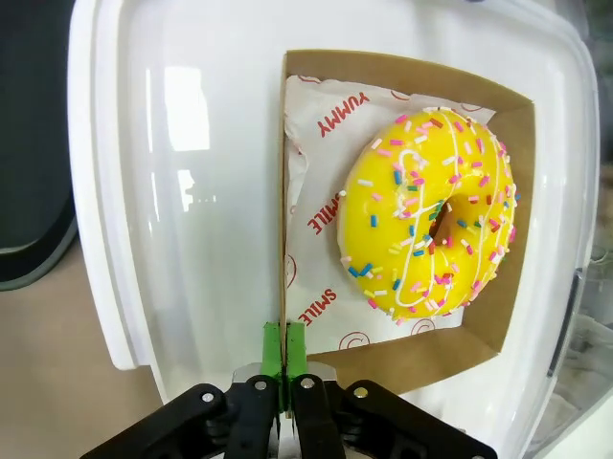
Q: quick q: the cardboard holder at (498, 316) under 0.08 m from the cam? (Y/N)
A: N.
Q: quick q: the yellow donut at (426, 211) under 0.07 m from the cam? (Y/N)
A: N.
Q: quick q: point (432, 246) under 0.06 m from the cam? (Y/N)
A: N.
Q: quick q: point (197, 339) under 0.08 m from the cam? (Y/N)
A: N.
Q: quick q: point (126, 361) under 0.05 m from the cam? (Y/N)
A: N.
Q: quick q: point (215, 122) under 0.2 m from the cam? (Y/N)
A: Y.
